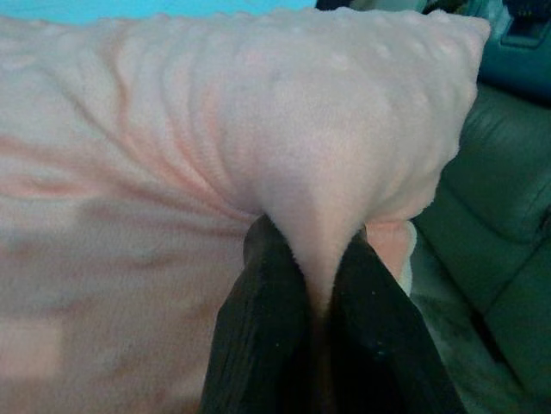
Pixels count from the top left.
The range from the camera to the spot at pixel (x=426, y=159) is four inches.
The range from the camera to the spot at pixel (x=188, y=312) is four inches.
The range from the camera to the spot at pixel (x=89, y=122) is four inches.
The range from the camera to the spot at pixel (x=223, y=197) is four inches.
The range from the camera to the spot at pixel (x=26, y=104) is five inches.
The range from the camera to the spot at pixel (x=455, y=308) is thirty-two inches.
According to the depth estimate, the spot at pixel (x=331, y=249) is three inches from the camera.
